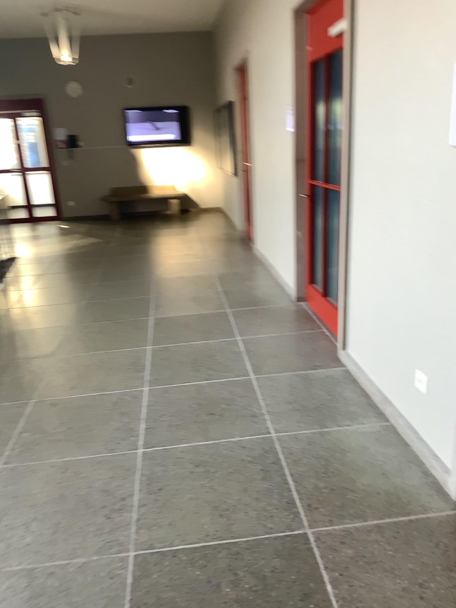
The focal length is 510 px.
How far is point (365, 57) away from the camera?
265cm

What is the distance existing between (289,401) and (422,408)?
818mm

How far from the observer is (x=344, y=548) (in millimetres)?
1892

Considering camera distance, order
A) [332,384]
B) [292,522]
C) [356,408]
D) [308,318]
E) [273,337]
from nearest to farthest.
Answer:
[292,522] < [356,408] < [332,384] < [273,337] < [308,318]

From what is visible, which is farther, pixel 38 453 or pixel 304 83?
pixel 304 83

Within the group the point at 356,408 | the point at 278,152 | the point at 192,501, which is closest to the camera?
the point at 192,501

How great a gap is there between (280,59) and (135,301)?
258 centimetres

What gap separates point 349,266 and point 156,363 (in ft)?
4.81

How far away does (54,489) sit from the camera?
2.30m

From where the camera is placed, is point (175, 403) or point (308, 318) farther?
point (308, 318)

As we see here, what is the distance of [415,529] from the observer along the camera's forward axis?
1.96 meters

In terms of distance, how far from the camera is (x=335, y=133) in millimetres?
3426

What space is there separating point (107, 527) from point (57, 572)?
9.9 inches

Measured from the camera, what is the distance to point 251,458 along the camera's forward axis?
2.45 m

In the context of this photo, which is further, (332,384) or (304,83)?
(304,83)

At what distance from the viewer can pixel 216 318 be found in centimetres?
433

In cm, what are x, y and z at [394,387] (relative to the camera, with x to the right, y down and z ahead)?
(86, 44, 264)

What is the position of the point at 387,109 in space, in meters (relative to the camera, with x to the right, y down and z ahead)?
(0.77, -0.94, 2.45)

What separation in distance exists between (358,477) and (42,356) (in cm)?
250

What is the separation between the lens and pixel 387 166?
8.22 ft

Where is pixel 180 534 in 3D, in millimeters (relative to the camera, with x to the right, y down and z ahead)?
(-192, 920, 2002)

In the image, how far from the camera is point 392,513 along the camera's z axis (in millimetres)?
2053

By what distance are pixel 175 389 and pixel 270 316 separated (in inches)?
55.9
